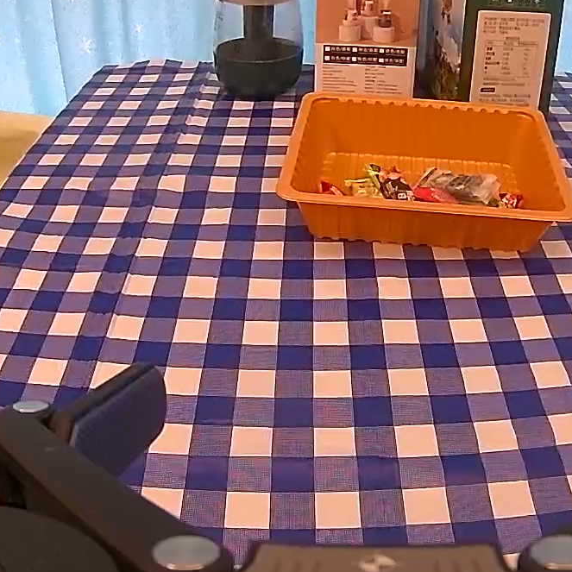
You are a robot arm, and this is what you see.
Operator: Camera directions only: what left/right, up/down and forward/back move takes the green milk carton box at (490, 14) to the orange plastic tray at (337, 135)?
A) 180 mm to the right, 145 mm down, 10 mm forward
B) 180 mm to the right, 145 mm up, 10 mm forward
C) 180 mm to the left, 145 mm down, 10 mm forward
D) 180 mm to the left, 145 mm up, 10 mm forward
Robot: C
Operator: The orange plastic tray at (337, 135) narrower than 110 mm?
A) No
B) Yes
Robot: A
